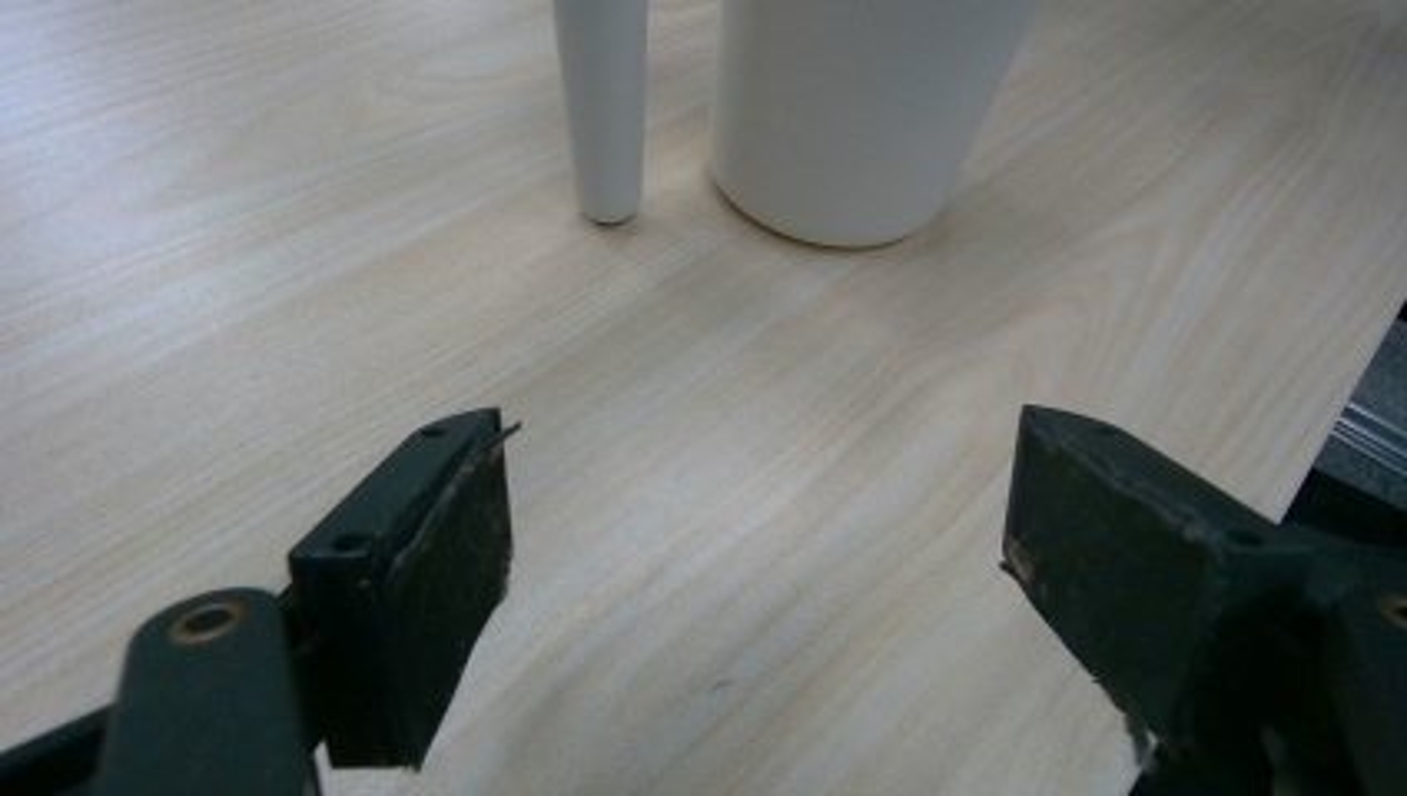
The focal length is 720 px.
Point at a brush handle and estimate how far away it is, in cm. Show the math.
Position in the image: (618, 91)
Opposite edges: (569, 112), (642, 112)
Size in pixels = 642 - 569 = 73 px
Physical size ~ 1.7 cm
Depth = focal length * physical size / size in pixels = 720 * 1.7 / 73 = 16.8 cm
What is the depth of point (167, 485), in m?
0.13
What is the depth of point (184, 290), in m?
0.16
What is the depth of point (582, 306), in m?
0.17
